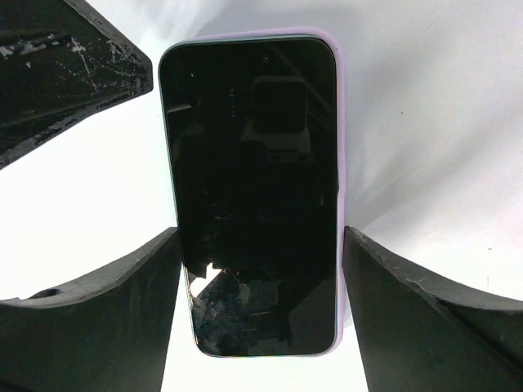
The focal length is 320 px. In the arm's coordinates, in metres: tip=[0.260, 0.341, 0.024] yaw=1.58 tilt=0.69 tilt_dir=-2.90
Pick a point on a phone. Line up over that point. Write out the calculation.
Phone: at (253, 163)
Where the gripper would land: (258, 228)
Error right in the image ≈ -0.002 m
Error up in the image ≈ 0.031 m
Image right, in the arm's axes = (cos(yaw), sin(yaw)) = (cos(1.58), sin(1.58)) = (-0.009, 1.000)
Image up, in the arm's axes = (-sin(yaw), cos(yaw)) = (-1.000, -0.009)
Move = error right * image right + error up * image up = -0.002 * (-0.009, 1.000) + 0.031 * (-1.000, -0.009) = (-0.031, -0.002) m
Target = tip + move = (0.260, 0.341) + (-0.031, -0.002) = (0.229, 0.339) m
Distance to move = sqrt((-0.031)^2 + (-0.002)^2) = 0.031 m
Already lined up (within 0.02 m)? 0.031 >= 0.02, so no
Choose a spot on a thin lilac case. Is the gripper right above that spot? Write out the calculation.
Thin lilac case: at (338, 122)
Where the gripper would land: (258, 228)
Error right in the image ≈ 0.034 m
Error up in the image ≈ 0.048 m
Image right, in the arm's axes = (cos(yaw), sin(yaw)) = (cos(1.58), sin(1.58)) = (-0.009, 1.000)
Image up, in the arm's axes = (-sin(yaw), cos(yaw)) = (-1.000, -0.009)
Move = error right * image right + error up * image up = 0.034 * (-0.009, 1.000) + 0.048 * (-1.000, -0.009) = (-0.048, 0.034) m
Target = tip + move = (0.260, 0.341) + (-0.048, 0.034) = (0.212, 0.375) m
Distance to move = sqrt((-0.048)^2 + 0.034^2) = 0.059 m
Lined up (within 0.02 m)? 0.059 >= 0.02, so no
